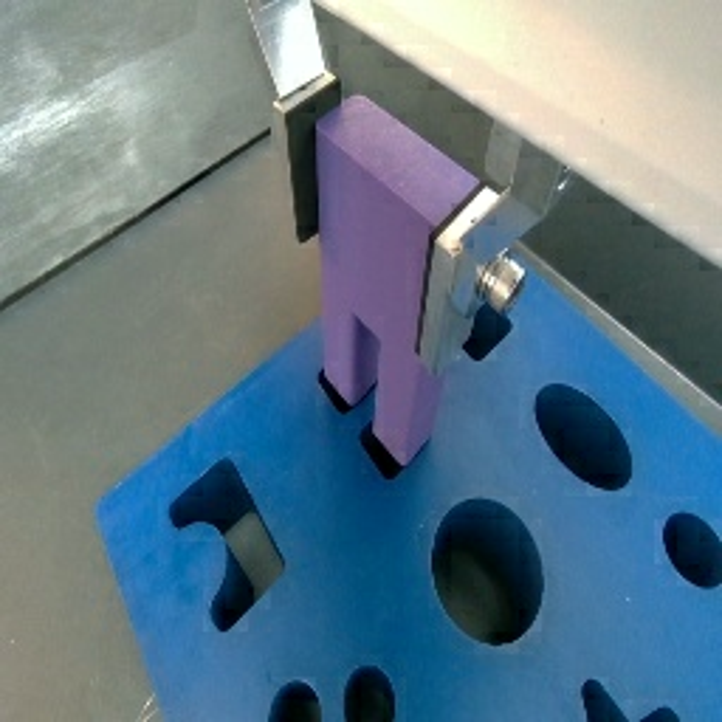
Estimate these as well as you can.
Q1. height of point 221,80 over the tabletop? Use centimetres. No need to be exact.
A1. 3 cm

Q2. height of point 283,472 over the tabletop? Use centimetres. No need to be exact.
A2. 5 cm

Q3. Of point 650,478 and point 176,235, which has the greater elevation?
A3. point 650,478

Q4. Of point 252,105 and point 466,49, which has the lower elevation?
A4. point 252,105

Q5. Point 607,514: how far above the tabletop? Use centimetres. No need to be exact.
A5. 5 cm

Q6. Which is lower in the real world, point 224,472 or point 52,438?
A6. point 52,438

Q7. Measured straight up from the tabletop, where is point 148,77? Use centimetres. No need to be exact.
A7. 5 cm

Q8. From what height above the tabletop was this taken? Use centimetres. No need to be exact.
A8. 23 cm

